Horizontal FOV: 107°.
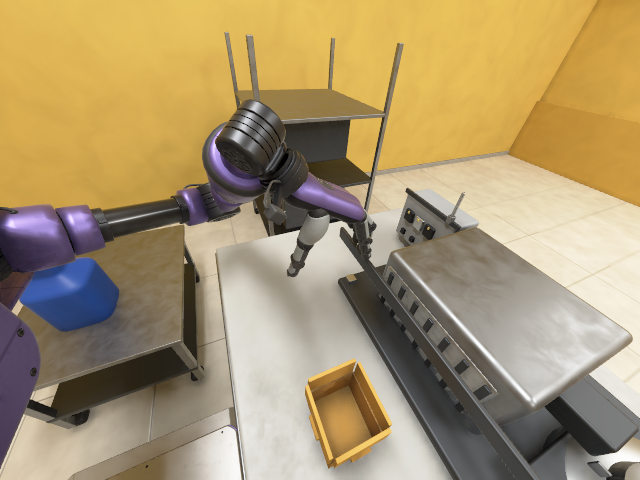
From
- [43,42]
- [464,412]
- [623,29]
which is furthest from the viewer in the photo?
[623,29]

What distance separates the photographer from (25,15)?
60.79 inches

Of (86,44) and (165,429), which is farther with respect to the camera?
(86,44)

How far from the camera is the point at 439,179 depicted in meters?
3.55

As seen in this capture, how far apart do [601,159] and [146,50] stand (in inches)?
223.44

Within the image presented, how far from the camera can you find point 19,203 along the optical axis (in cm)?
213.4

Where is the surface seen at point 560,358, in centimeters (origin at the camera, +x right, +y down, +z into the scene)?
(46.8, 23.1, 45.7)

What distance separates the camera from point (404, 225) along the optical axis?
1037 millimetres

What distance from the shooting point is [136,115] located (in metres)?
2.07

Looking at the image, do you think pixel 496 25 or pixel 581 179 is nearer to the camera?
pixel 496 25

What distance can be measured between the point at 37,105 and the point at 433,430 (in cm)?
312.2

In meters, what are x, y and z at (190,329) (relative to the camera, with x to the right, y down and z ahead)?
(-0.788, 0.544, 1.427)

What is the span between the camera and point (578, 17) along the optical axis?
3213 millimetres

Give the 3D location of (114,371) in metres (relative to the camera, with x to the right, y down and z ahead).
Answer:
(-1.083, 0.693, 1.237)

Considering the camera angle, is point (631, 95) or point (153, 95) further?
point (631, 95)

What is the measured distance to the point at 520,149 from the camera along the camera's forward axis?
4.28 metres

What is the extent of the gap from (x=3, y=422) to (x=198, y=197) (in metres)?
0.54

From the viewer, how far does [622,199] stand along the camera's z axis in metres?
3.31

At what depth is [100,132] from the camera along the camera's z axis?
2047mm

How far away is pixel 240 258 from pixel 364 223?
0.64m

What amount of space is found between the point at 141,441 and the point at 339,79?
3244 mm

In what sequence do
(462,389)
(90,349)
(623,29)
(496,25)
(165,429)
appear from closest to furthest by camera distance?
1. (462,389)
2. (90,349)
3. (165,429)
4. (496,25)
5. (623,29)

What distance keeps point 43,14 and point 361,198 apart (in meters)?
2.96
